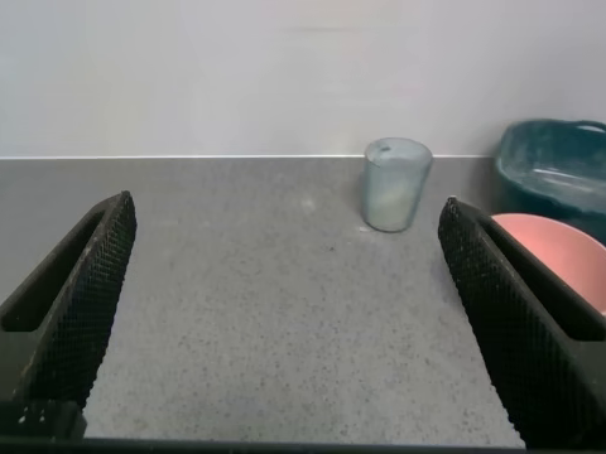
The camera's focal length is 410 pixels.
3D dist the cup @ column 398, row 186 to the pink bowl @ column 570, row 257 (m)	0.199
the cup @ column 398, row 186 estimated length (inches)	5.2
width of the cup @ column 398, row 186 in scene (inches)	2.9
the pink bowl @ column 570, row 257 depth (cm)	44.6
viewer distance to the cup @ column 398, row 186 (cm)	51.4
